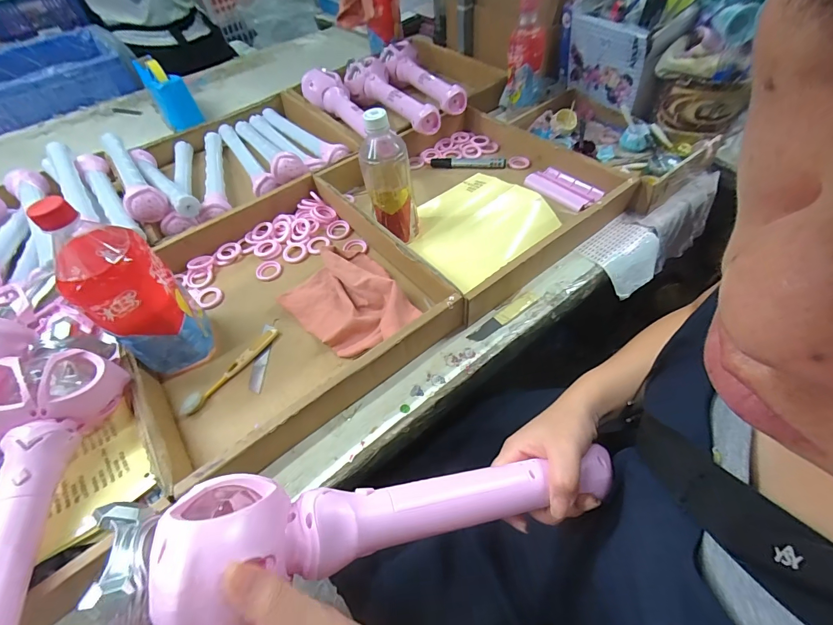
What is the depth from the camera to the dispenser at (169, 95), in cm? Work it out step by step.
Edge pixels: (149, 58), (190, 128)
Actual span across the view ≈ 18.4 cm
Span in the image = √((190 − 149)² + (128 − 58)²) = 81 px
Focal length ≈ 380 px
Depth = focal length × actual span / span in the image = 380 × 18.4 / 81 = 86.3 cm
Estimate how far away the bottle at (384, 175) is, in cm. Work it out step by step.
Edge pixels: (379, 107), (401, 241)
Actual span across the view ≈ 18.6 cm
Span in the image = √((401 − 379)² + (241 − 107)²) = 136 px
Depth = focal length × actual span / span in the image = 380 × 18.6 / 136 = 52.0 cm
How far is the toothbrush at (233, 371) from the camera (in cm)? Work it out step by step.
Edge pixels: (180, 414), (278, 331)
Actual span across the view ≈ 15.6 cm
Span in the image = √((278 − 180)² + (414 − 331)²) = 128 px
Depth = focal length × actual span / span in the image = 380 × 15.6 / 128 = 46.3 cm
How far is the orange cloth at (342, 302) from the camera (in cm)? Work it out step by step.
Edge pixels: (322, 249), (401, 328)
Actual span across the view ≈ 14.7 cm
Span in the image = √((401 − 322)² + (328 − 249)²) = 112 px
Depth = focal length × actual span / span in the image = 380 × 14.7 / 112 = 49.9 cm
